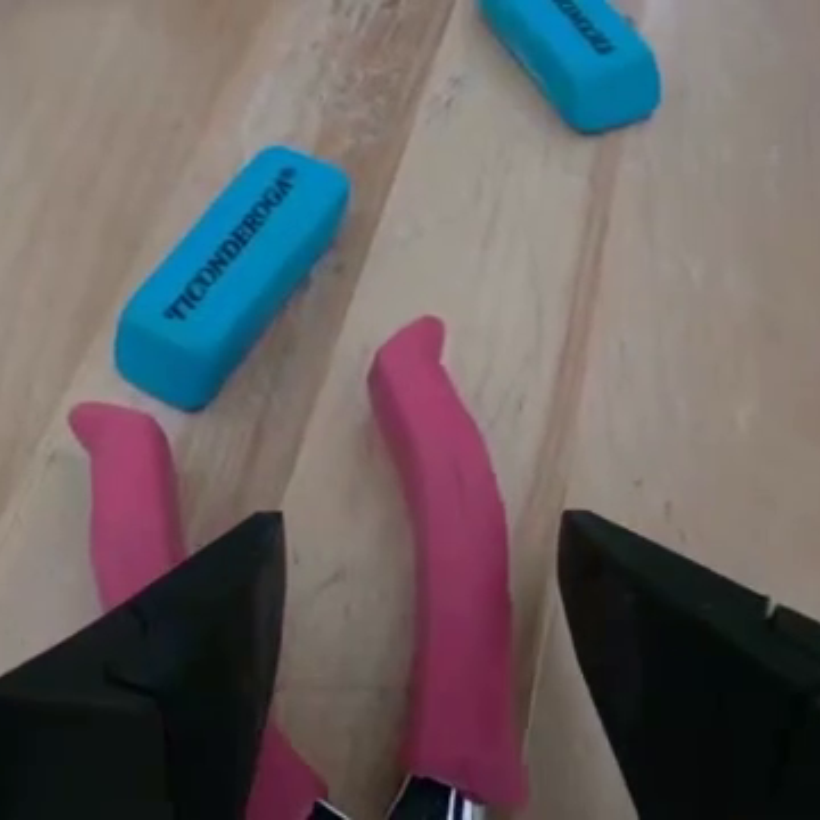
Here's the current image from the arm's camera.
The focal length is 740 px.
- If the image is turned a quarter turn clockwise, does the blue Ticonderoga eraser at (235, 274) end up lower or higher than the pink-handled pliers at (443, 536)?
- Higher
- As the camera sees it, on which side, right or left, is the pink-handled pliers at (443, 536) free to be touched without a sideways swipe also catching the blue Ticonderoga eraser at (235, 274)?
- Right
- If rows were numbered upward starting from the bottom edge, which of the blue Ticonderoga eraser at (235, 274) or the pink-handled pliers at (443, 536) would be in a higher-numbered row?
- The blue Ticonderoga eraser
